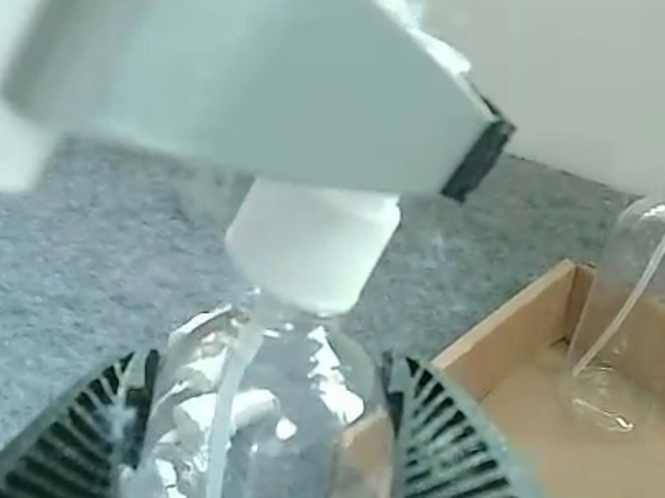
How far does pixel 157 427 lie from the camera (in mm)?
106

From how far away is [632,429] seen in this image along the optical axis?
30.2cm

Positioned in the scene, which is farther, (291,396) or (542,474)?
(542,474)

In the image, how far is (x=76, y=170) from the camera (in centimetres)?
42.6

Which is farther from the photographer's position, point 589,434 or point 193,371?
point 589,434

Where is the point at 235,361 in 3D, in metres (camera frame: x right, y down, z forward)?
(-0.014, 0.016, 0.108)

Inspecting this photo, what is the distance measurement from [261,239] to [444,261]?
0.941 ft

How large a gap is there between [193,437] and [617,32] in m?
0.397

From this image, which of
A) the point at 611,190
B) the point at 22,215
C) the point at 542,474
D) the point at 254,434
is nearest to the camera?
the point at 254,434

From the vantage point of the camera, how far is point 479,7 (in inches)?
18.09

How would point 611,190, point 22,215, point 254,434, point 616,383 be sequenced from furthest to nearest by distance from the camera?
point 611,190 → point 22,215 → point 616,383 → point 254,434

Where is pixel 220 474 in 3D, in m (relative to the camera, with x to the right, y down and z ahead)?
(-0.016, 0.032, 0.105)

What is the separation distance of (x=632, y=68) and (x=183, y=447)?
1.312ft

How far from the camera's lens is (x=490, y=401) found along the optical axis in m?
0.305

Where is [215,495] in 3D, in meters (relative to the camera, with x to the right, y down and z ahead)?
(-0.017, 0.035, 0.105)

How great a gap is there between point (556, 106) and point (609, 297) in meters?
0.211

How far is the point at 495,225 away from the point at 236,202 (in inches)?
5.70

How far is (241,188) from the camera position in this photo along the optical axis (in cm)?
42.6

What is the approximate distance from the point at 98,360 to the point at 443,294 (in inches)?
6.40

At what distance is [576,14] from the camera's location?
433 mm

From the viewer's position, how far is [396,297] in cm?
35.8

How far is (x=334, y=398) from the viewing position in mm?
106
